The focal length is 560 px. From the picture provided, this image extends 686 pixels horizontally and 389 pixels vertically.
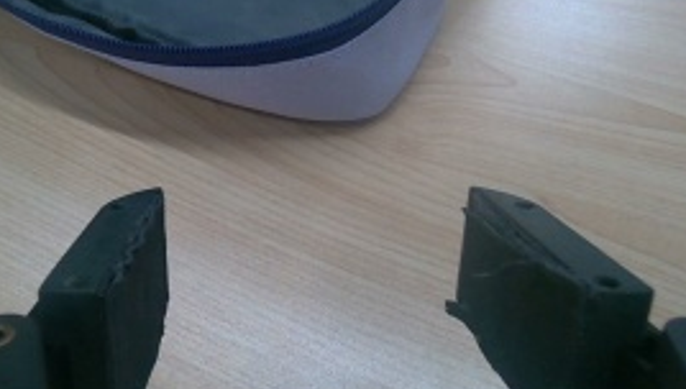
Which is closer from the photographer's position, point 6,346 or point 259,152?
point 6,346

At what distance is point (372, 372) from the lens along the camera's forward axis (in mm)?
155

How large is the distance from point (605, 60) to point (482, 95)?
5.4 centimetres

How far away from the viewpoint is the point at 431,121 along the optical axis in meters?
0.207

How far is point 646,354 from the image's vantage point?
7.5 cm

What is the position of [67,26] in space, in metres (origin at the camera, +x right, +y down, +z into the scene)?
(-0.095, -0.058, 0.180)

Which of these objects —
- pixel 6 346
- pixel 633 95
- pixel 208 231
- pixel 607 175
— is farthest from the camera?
pixel 633 95

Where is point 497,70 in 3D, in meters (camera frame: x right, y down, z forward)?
(0.058, -0.048, 0.223)

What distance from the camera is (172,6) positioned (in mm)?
222

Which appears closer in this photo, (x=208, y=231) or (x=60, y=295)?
(x=60, y=295)

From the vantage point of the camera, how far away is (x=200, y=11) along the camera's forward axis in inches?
8.74

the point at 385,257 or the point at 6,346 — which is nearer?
the point at 6,346

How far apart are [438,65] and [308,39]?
0.075 metres

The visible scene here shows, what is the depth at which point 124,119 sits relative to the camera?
19.8 cm

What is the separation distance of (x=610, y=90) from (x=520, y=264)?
16.1 cm

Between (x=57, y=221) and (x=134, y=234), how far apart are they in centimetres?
10.9

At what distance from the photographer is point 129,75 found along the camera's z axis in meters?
0.211

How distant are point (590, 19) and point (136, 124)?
18.8cm

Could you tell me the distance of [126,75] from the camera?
0.211 meters

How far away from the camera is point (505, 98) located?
0.215 meters

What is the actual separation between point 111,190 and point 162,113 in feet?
0.122

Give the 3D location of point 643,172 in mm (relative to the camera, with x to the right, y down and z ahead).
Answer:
(99, -7, 200)

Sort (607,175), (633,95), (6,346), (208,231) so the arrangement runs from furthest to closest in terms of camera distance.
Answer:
(633,95), (607,175), (208,231), (6,346)
